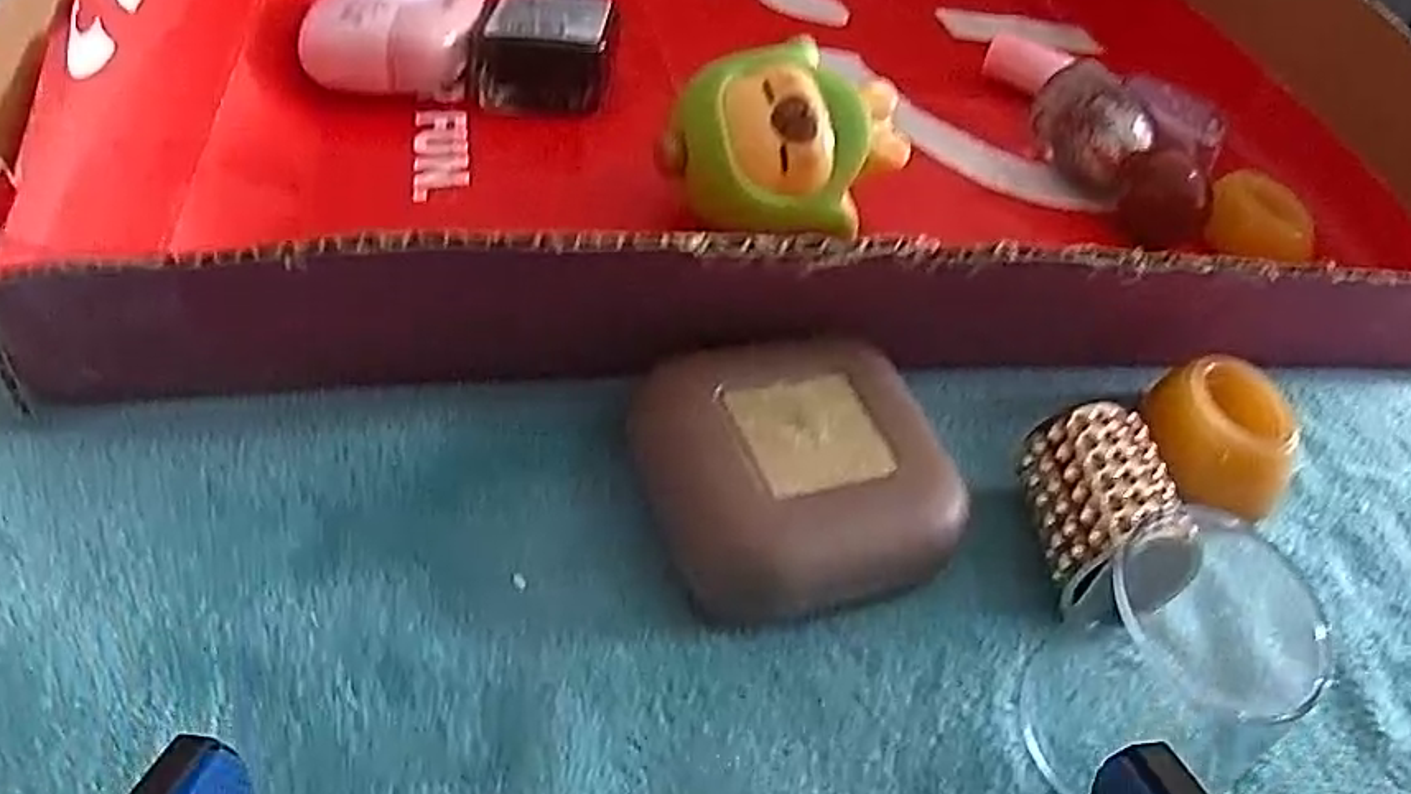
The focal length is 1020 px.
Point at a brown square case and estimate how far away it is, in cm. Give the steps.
Pixel: (799, 476)
Edges: (654, 509), (935, 438)
Size in pixels = √((935 - 654)² + (509 - 438)²) = 290 px
Real size ≈ 4.8 cm
Depth = focal length × real size / size in pixels = 1020 × 4.8 / 290 = 16.9 cm
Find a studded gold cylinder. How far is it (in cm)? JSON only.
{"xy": [1107, 490], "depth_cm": 15.7}
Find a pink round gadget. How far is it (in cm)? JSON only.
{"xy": [391, 28], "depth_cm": 22.5}
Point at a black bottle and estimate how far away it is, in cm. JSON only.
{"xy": [547, 45], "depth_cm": 23.1}
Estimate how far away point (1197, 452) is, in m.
0.180
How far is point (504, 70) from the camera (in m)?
0.235
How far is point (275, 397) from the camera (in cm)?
17.3
